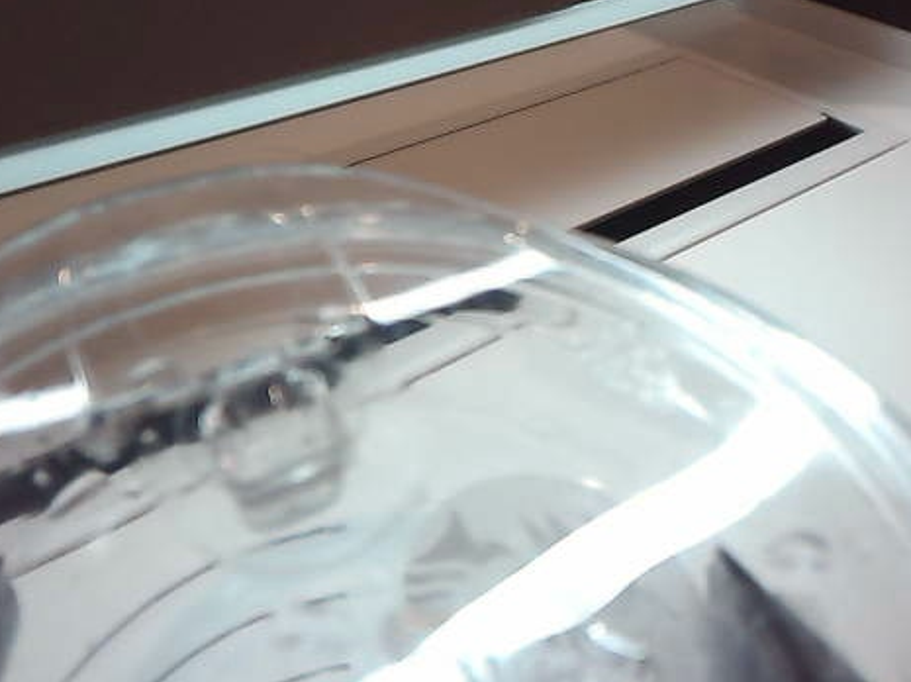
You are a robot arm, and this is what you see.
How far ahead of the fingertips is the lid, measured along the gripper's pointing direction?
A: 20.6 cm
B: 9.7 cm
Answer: B
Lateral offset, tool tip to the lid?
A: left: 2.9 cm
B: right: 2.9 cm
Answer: A
